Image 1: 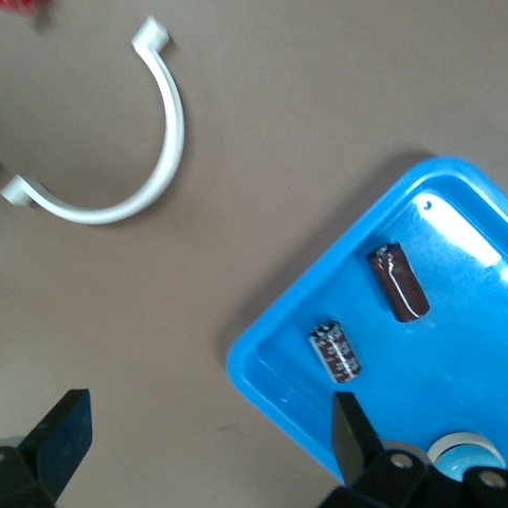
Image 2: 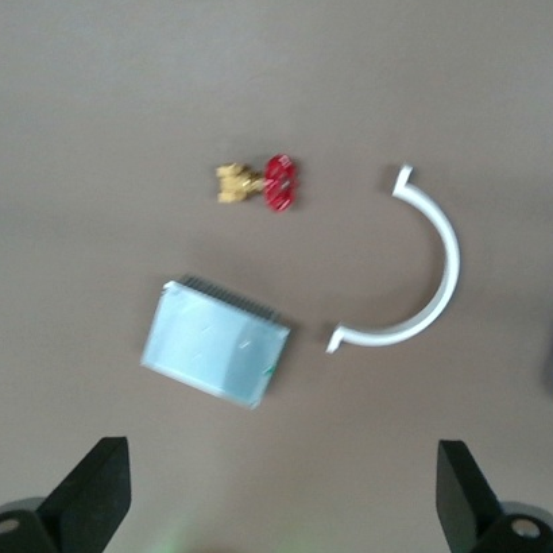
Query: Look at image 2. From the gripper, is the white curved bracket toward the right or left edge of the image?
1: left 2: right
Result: 2
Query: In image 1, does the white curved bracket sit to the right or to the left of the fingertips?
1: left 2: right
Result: 1
